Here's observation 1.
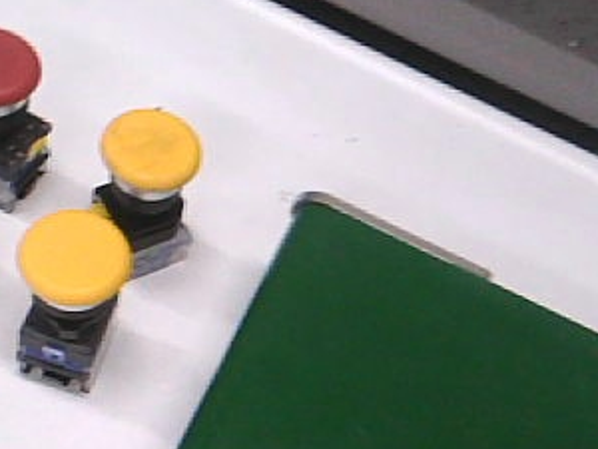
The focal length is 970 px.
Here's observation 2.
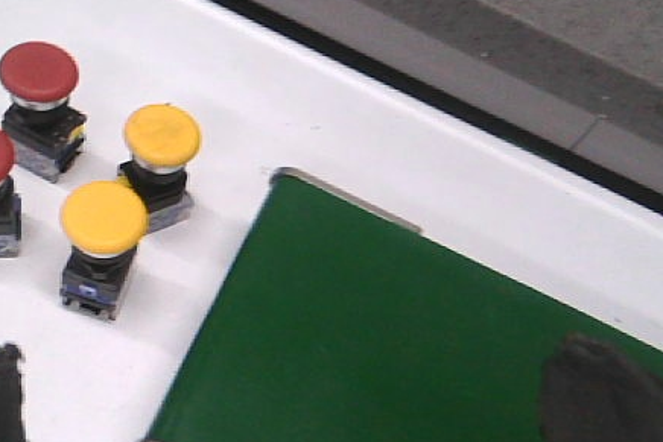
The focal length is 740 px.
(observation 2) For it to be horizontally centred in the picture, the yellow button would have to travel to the right.
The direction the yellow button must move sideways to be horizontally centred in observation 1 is right.
